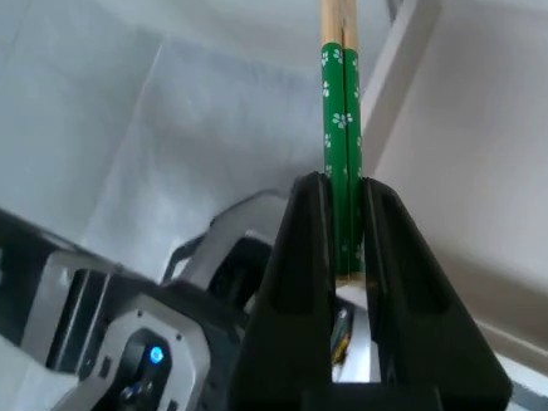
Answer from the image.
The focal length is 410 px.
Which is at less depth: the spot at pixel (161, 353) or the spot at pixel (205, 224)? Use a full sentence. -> Checking the spot at pixel (161, 353) against the spot at pixel (205, 224), the one with less depth is the spot at pixel (161, 353).
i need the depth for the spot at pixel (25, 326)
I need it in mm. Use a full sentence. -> Looking through the camera, the spot at pixel (25, 326) is about 522 millimetres away.
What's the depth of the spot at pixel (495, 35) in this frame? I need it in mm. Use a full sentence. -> The spot at pixel (495, 35) lies at roughly 571 millimetres from the camera.
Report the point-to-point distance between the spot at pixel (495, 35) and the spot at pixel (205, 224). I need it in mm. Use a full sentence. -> The actual distance between the spot at pixel (495, 35) and the spot at pixel (205, 224) is close to 905 millimetres.
